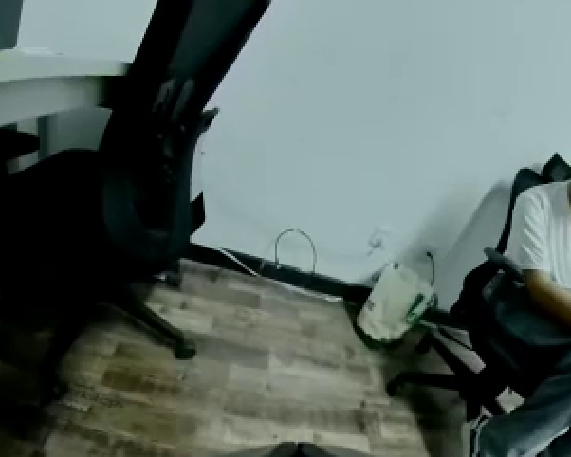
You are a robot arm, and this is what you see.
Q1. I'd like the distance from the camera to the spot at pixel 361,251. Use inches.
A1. 50.9

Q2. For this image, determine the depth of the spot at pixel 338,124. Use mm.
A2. 1062

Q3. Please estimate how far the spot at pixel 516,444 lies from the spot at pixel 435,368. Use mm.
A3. 636

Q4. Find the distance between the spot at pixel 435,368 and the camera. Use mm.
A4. 1121

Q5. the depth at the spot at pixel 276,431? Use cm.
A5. 67.5

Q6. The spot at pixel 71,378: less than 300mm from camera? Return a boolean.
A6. False

